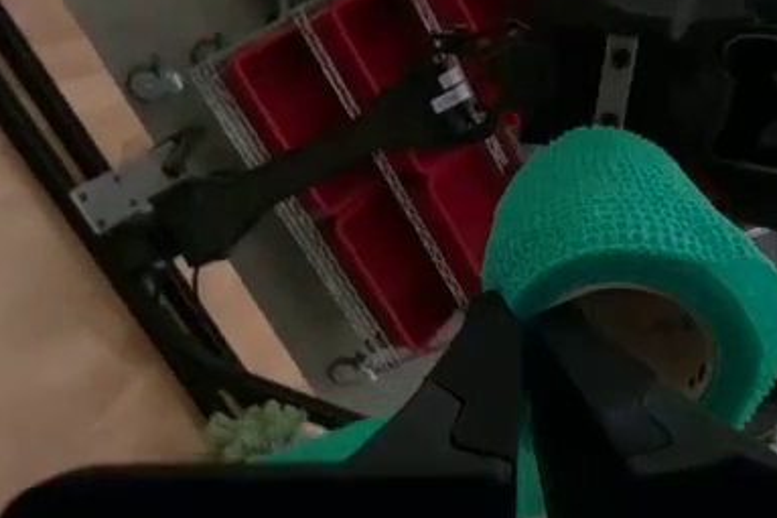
Compared with the jaws, the roll at pixel <636, 246> is off to the right.
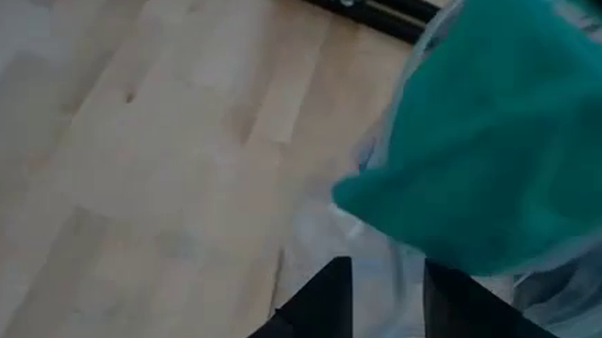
Compared with the jaws, the teal-green fabric bandage at pixel <515, 142> is off to the right.
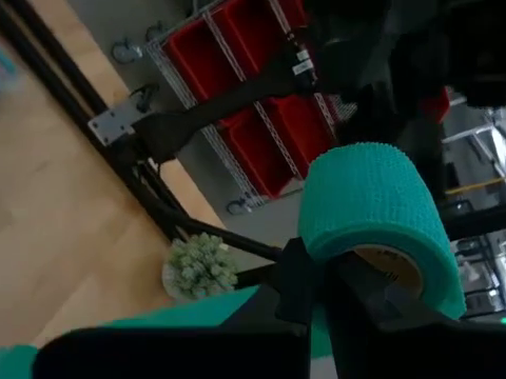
Compared with the jaws, the cardboard core at pixel <400, 266> is off to the right.
